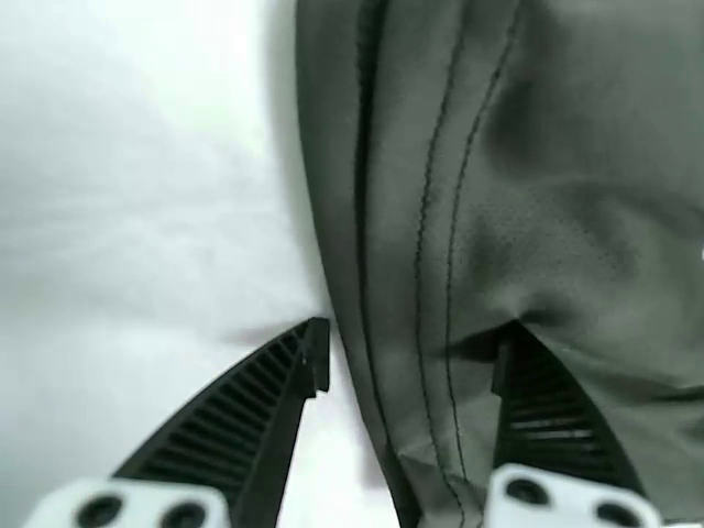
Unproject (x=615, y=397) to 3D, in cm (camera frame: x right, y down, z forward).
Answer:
(7.4, 3.7, 13.9)

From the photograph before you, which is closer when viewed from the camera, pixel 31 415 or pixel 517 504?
pixel 517 504

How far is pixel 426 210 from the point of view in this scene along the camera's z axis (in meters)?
0.109

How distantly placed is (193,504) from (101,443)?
0.090 meters

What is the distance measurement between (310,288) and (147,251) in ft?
0.130

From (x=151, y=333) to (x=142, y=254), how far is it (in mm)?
23

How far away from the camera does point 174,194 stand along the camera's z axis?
0.110 metres

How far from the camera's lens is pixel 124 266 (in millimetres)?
118

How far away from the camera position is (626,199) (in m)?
0.109

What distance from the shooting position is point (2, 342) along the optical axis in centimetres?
12.5

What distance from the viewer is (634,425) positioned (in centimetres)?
14.4

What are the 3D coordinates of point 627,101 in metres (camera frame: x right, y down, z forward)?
(0.054, -0.032, 0.097)

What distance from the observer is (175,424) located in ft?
0.300

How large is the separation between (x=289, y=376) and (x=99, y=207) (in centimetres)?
5.6

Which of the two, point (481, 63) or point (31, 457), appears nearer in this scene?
point (481, 63)

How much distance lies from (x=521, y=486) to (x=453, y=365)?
0.179ft

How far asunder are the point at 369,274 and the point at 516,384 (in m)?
0.040

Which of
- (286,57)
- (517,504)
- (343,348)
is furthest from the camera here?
(343,348)

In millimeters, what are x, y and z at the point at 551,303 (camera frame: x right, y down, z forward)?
(48, 9, 119)

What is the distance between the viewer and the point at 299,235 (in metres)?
0.119

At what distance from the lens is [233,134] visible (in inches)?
4.11

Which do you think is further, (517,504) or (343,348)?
(343,348)

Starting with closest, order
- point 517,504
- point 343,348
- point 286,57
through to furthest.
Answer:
point 517,504 → point 286,57 → point 343,348
